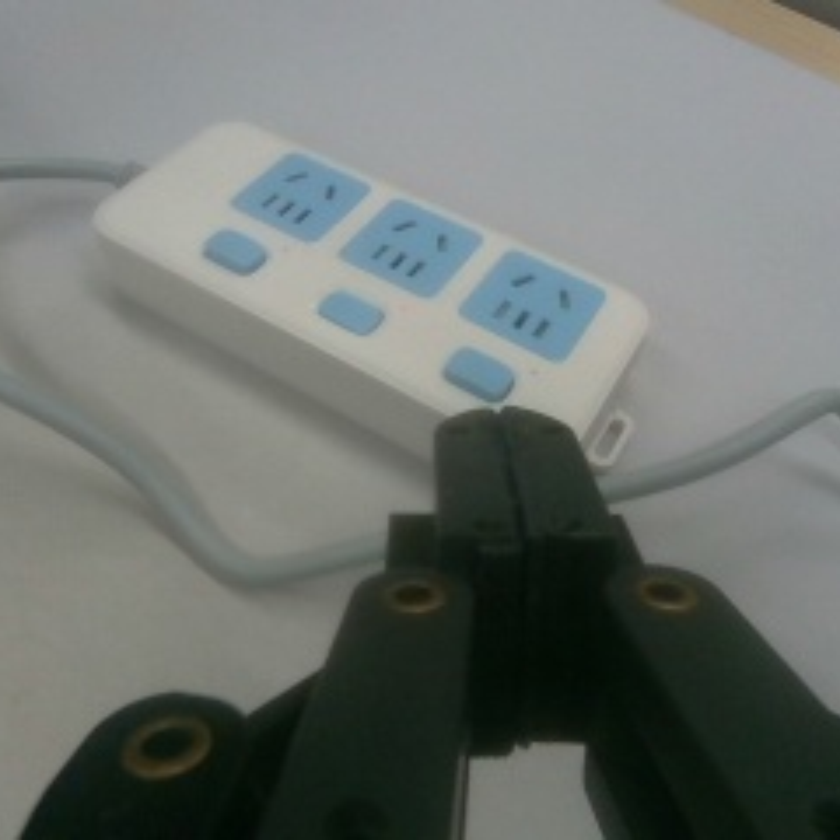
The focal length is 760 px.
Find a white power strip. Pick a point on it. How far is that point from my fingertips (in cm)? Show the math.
Where the fingertips would meet: pixel (489, 464), depth ≈ 11.2 cm
White power strip: pixel (407, 316), depth ≈ 21.8 cm
Ahead = object depth − fingertip depth = 21.8 − 11.2 = 10.6 cm
Right of the fingertips ≈ -1.5 cm
Down from the fingertips ≈ -3.6 cm
Straight-line distance = √(ahead² + right² + down²) = √(10.6² + (-1.5)² + (-3.6)²) = 11.3 cm
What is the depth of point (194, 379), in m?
0.24
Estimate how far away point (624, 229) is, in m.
0.29
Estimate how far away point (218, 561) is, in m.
0.20
